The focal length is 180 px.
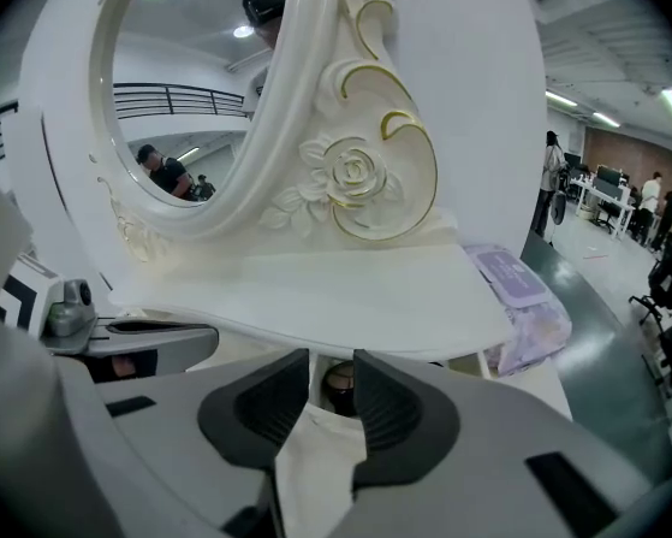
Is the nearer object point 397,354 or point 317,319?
point 397,354

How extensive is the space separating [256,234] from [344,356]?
0.20 meters

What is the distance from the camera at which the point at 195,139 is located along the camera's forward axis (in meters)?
3.08

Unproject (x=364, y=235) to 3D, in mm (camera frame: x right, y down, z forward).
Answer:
(34, -39, 208)

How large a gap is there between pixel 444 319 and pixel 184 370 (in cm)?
20.2

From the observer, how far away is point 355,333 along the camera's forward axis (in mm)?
136

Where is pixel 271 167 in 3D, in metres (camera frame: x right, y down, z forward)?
(-0.068, -0.106, 0.169)

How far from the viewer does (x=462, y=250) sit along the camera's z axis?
192 millimetres

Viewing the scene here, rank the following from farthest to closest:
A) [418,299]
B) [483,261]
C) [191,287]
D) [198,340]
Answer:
[191,287] → [483,261] → [418,299] → [198,340]

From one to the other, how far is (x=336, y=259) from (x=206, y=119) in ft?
18.29

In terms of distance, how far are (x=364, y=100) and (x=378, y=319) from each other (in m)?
0.19

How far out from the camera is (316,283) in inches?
7.60

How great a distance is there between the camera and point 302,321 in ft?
0.50

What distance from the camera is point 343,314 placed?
0.15m

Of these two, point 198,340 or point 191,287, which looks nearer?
point 198,340

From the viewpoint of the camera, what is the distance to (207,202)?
208 millimetres

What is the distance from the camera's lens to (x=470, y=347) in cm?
11.0

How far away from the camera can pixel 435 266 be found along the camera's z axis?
0.18 metres

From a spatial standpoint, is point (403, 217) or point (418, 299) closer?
point (418, 299)

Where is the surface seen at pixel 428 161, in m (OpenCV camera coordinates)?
(0.089, -0.101, 0.147)

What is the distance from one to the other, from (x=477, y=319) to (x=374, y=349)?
8.8 centimetres

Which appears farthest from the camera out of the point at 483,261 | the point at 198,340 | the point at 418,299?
the point at 483,261

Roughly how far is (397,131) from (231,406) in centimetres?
21.3
